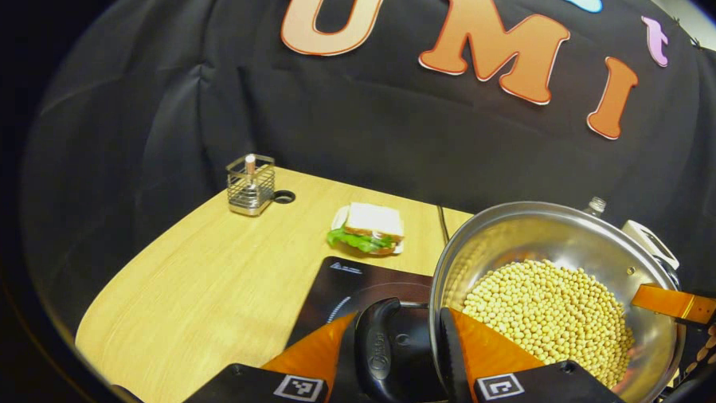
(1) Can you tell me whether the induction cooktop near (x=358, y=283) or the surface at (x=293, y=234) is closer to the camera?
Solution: induction cooktop near (x=358, y=283)
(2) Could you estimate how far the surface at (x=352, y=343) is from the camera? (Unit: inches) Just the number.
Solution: 4.1
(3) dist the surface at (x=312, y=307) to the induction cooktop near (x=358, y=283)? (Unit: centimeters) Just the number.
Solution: 7.1
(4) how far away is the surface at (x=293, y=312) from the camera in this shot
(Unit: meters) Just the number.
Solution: 0.283
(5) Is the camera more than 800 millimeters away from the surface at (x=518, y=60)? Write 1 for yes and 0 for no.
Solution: 0
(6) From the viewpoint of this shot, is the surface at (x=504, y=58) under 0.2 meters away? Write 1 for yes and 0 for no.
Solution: 0
